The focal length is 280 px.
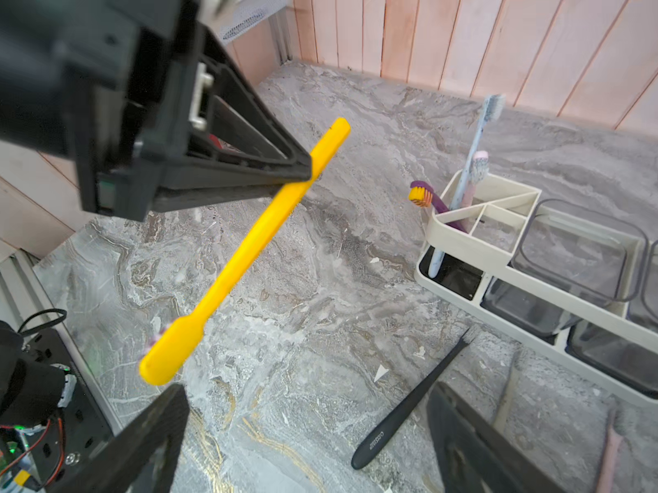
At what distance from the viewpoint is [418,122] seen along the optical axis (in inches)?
20.79

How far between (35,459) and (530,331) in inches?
22.06

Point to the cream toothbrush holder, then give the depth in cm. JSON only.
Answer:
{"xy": [470, 247], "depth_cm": 26.7}

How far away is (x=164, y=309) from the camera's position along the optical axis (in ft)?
1.256

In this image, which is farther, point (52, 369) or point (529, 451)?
point (52, 369)

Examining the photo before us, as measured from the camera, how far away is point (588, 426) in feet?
0.893

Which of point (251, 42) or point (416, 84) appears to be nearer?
point (416, 84)

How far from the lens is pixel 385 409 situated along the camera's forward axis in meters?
0.293

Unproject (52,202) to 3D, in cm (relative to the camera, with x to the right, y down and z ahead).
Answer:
(-52.7, -7.8, 48.3)

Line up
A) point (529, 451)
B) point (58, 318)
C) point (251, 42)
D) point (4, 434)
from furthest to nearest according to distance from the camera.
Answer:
1. point (251, 42)
2. point (58, 318)
3. point (4, 434)
4. point (529, 451)

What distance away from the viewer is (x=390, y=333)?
333mm

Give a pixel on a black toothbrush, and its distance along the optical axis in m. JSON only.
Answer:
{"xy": [408, 410], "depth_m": 0.286}

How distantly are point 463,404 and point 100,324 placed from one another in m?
0.484

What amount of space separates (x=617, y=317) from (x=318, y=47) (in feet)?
2.528

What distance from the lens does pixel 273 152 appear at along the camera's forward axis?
148mm

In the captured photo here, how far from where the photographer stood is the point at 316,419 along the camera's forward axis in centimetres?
29.4

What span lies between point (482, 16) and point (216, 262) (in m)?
0.591

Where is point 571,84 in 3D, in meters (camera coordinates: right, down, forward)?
(0.393, -0.248, 0.479)

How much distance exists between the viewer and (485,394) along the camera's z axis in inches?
11.50
